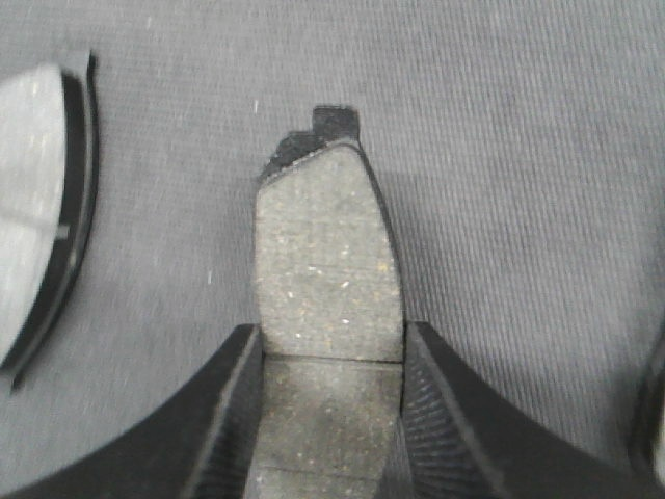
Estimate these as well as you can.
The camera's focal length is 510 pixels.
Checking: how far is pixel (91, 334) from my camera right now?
7 in
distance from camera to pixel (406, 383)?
5 in
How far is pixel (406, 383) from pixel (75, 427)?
5 in
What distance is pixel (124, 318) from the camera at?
7 in
